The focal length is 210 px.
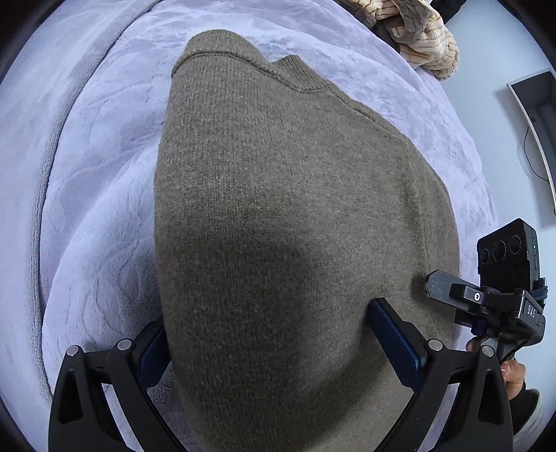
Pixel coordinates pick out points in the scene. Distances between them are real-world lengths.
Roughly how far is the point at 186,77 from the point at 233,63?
0.084 feet

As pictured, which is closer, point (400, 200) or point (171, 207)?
point (171, 207)

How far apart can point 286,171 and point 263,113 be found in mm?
32

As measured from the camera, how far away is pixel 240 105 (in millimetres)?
82

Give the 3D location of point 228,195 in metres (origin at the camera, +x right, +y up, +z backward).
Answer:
(-0.018, 0.015, -0.074)

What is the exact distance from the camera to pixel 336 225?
0.324 ft

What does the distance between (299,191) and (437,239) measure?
14.2 cm

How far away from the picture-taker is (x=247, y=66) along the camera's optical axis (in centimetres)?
8.6

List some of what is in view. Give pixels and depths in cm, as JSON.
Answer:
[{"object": "folded olive-brown knit sweater", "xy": [295, 216], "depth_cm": 8.6}, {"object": "lavender plush blanket", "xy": [104, 156], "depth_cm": 8.3}]

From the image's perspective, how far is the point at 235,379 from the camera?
6.6cm

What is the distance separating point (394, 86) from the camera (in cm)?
17.8

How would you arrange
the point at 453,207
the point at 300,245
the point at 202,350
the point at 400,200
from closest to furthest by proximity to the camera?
1. the point at 202,350
2. the point at 300,245
3. the point at 400,200
4. the point at 453,207

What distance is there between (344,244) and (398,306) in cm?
6.5

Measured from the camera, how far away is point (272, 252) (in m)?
0.079

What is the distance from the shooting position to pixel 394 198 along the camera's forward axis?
0.419 ft

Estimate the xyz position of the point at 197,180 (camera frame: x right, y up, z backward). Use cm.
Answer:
(-3.0, 2.0, -7.1)

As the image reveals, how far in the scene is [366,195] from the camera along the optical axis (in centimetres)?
11.5

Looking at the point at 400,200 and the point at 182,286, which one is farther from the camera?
the point at 400,200
